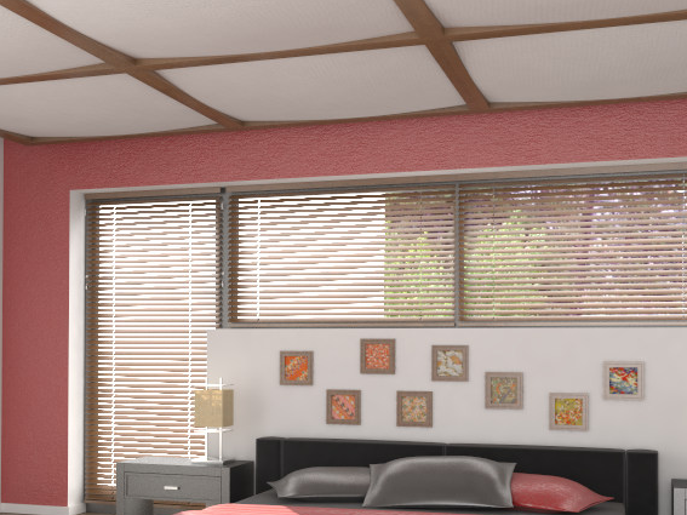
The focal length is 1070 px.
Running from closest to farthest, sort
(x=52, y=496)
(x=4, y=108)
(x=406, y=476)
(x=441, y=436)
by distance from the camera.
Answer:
(x=406, y=476) → (x=4, y=108) → (x=441, y=436) → (x=52, y=496)

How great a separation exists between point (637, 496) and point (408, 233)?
6.53 ft

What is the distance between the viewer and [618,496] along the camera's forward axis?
555 cm

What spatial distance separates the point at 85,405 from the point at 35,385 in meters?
0.35

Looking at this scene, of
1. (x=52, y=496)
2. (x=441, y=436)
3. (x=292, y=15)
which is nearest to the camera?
(x=292, y=15)

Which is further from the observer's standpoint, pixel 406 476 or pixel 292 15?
pixel 406 476

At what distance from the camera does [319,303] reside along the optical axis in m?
6.53

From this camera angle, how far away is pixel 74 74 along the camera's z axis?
16.5 ft

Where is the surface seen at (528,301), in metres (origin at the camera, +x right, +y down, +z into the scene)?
(1.04, 0.25, 6.21)

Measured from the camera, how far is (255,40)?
4.46 metres

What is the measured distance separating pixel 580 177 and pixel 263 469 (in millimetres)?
2430

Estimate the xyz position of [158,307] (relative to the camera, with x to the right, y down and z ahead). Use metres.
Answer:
(-1.20, 0.32, 6.88)

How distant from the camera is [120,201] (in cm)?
695

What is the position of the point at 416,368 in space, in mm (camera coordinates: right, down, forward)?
(405, 628, 6067)

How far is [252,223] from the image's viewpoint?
670 centimetres

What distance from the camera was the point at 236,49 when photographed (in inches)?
182

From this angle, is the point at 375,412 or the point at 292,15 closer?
the point at 292,15

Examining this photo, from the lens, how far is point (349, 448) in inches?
234

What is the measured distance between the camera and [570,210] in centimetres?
622

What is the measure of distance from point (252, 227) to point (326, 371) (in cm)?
112

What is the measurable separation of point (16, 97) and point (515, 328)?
2906mm

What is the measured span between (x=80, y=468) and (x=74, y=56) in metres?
3.13

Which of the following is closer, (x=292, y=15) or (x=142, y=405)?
(x=292, y=15)
